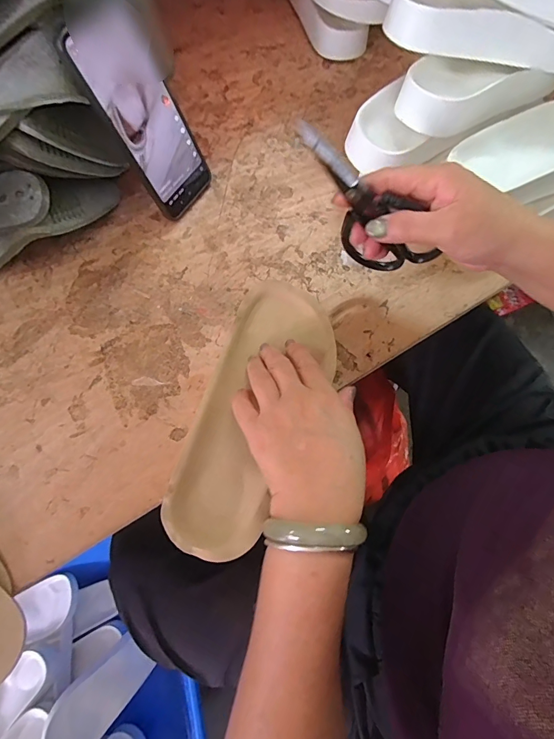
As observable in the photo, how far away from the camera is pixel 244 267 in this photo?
425 mm

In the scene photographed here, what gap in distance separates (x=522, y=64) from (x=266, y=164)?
278 millimetres

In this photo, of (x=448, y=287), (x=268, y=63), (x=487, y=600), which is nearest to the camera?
(x=487, y=600)

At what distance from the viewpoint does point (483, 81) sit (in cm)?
42.3

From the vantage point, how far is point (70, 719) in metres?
0.592

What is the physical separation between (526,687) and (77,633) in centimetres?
81.7

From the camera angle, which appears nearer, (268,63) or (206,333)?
(206,333)

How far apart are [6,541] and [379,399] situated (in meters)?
0.754

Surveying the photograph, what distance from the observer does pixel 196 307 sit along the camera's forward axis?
40.6cm

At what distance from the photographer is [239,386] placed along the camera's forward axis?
34.3 cm

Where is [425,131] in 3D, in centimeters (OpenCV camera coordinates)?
(14.6, -22.9, 39.6)

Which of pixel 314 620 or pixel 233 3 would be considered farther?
pixel 233 3

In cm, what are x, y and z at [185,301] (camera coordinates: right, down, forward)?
(-9.4, -6.8, 40.9)

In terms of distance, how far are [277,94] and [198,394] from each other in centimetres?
41.6

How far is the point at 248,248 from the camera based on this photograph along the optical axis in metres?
0.435

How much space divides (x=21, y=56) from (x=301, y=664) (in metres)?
0.505

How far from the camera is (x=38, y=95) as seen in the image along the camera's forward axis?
1.141 ft

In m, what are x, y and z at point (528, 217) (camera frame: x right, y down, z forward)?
(0.186, -0.110, 0.292)

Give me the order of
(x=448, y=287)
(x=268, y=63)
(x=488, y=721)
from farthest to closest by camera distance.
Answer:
(x=268, y=63) → (x=448, y=287) → (x=488, y=721)

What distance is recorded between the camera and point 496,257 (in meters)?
0.297

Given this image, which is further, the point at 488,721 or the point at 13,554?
the point at 13,554

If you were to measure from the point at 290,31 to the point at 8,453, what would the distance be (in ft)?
2.110

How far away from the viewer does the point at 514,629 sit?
17.2 centimetres
